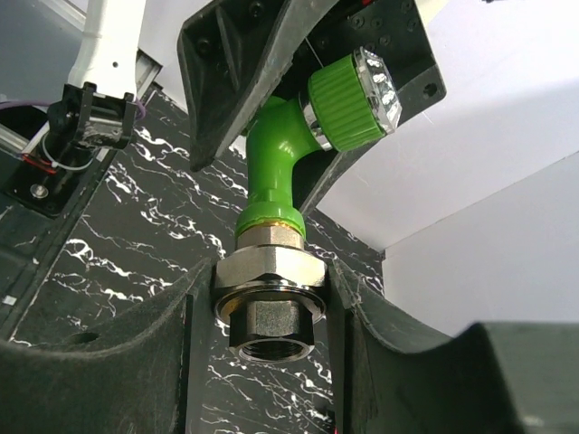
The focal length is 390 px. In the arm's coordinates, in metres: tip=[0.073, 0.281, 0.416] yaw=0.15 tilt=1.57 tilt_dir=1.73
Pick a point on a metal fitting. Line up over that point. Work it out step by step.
Metal fitting: pixel (270, 275)
Where the gripper would land: (271, 267)
Gap right in the picture ≈ -0.015 m
Gap up in the picture ≈ -0.018 m
Picture right, in the arm's axes = (cos(yaw), sin(yaw)) = (cos(0.15), sin(0.15)) = (0.989, 0.149)
Picture up, in the arm's axes = (-sin(yaw), cos(yaw)) = (-0.149, 0.989)
Move = gap right · picture right + gap up · picture up = -0.015 · (0.989, 0.149) + (-0.018) · (-0.149, 0.989) = (-0.012, -0.020) m
Goal = tip + move = (0.073, 0.281) + (-0.012, -0.020) = (0.061, 0.261) m
Distance to move = √((-0.012)² + (-0.020)²) = 0.023 m
Lined up before the move (within 0.02 m)? 0.023 ≥ 0.02, so no
